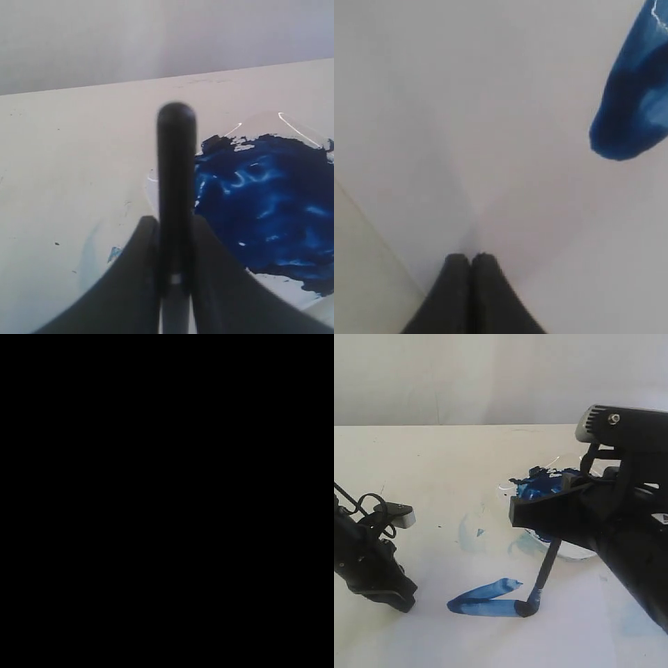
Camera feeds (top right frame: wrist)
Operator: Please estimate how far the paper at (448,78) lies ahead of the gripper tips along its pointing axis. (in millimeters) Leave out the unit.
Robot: 22
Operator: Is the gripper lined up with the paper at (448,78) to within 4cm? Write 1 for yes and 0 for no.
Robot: 0
